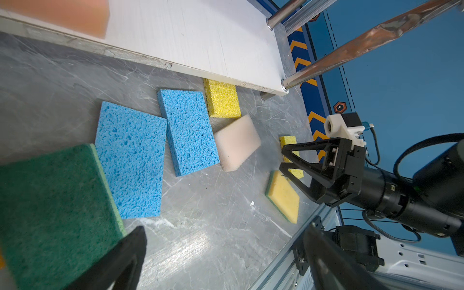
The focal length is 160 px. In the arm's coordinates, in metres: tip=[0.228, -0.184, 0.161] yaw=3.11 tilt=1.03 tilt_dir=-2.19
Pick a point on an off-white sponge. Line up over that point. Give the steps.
Off-white sponge: pixel (237, 139)
Spot straight below the gripper: (144, 219)
Error right in the image ~ 0.143 m
Error up in the image ~ 0.122 m
Image right, in the arm's axes = (cos(yaw), sin(yaw)) = (cos(3.11), sin(3.11)) = (-1.000, 0.032)
Image up, in the arm's axes = (-sin(yaw), cos(yaw)) = (-0.032, -1.000)
Move = error right * image right + error up * image up = 0.143 * (-1.000, 0.032) + 0.122 * (-0.032, -1.000) = (-0.147, -0.117) m
Target = tip + move = (0.228, -0.184) + (-0.147, -0.117) = (0.081, -0.301) m
Distance to move = sqrt((-0.147)**2 + (-0.117)**2) = 0.188 m
Lined up already (within 0.02 m)? 0.188 >= 0.02, so no
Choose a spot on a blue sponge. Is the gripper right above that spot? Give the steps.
Blue sponge: pixel (131, 131)
Spot straight below the gripper: (144, 219)
Error right in the image ~ -0.030 m
Error up in the image ~ 0.094 m
Image right, in the arm's axes = (cos(yaw), sin(yaw)) = (cos(3.11), sin(3.11)) = (-1.000, 0.032)
Image up, in the arm's axes = (-sin(yaw), cos(yaw)) = (-0.032, -1.000)
Move = error right * image right + error up * image up = -0.030 * (-1.000, 0.032) + 0.094 * (-0.032, -1.000) = (0.027, -0.095) m
Target = tip + move = (0.228, -0.184) + (0.027, -0.095) = (0.255, -0.279) m
Distance to move = sqrt(0.027**2 + (-0.095)**2) = 0.099 m
Lined up (within 0.02 m)? 0.099 >= 0.02, so no
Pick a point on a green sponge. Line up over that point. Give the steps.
Green sponge: pixel (61, 228)
Spot straight below the gripper: (144, 219)
Error right in the image ~ -0.069 m
Error up in the image ~ -0.001 m
Image right, in the arm's axes = (cos(yaw), sin(yaw)) = (cos(3.11), sin(3.11)) = (-1.000, 0.032)
Image up, in the arm's axes = (-sin(yaw), cos(yaw)) = (-0.032, -1.000)
Move = error right * image right + error up * image up = -0.069 * (-1.000, 0.032) + (-0.001) * (-0.032, -1.000) = (0.069, -0.001) m
Target = tip + move = (0.228, -0.184) + (0.069, -0.001) = (0.297, -0.185) m
Distance to move = sqrt(0.069**2 + (-0.001)**2) = 0.069 m
Lined up already (within 0.02 m)? 0.069 >= 0.02, so no
